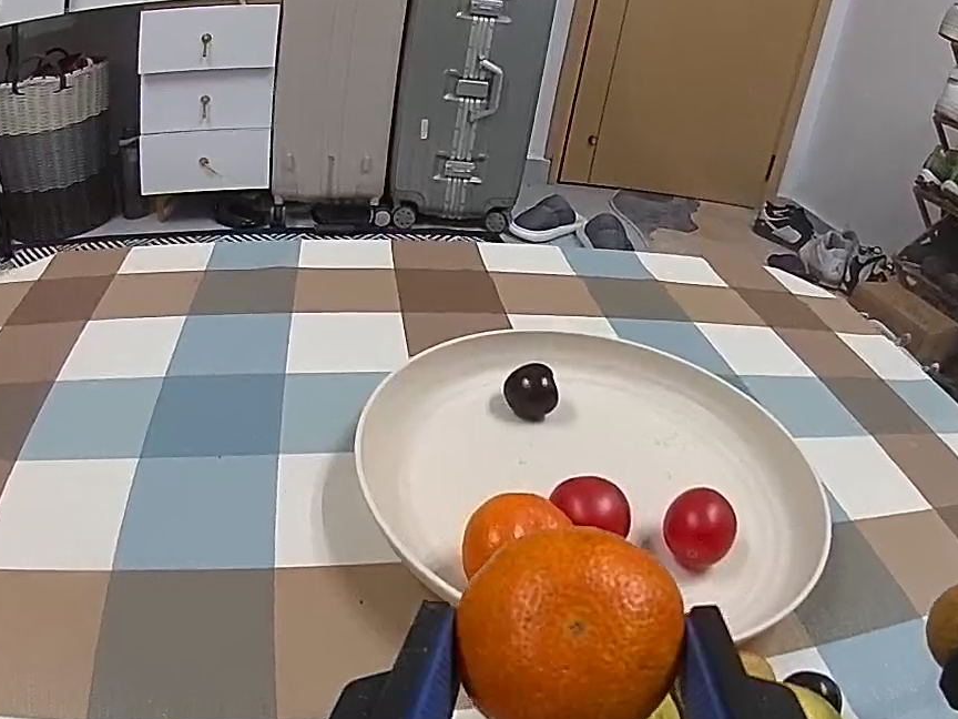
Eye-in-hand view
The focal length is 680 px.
Camera distance of the plate located at x=640, y=417? In cm, please.
=> 39.2 centimeters
How wide does the hand have to open to take the red tomato located at x=701, y=523? In cm, please.
=> 3.3 centimeters
Range to the red tomato located at x=701, y=523? In cm, please.
=> 29.2 centimeters
